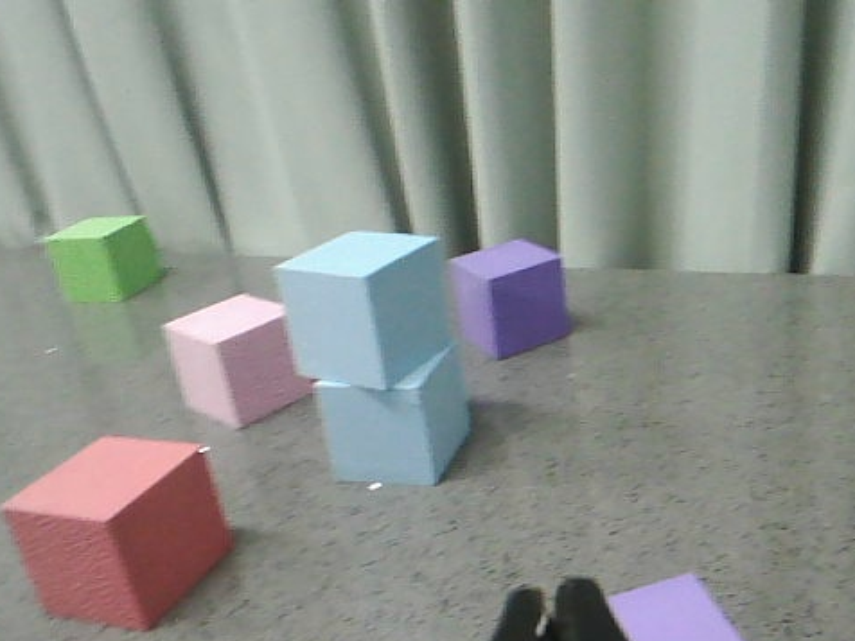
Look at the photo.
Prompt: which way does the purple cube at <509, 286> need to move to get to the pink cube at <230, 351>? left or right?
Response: left

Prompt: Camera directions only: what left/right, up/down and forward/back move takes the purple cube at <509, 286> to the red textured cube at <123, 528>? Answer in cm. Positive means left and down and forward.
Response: 15.5, 13.4, -21.7

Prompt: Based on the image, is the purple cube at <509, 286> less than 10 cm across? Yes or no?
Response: Yes

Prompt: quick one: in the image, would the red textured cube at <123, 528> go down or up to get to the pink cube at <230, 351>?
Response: up

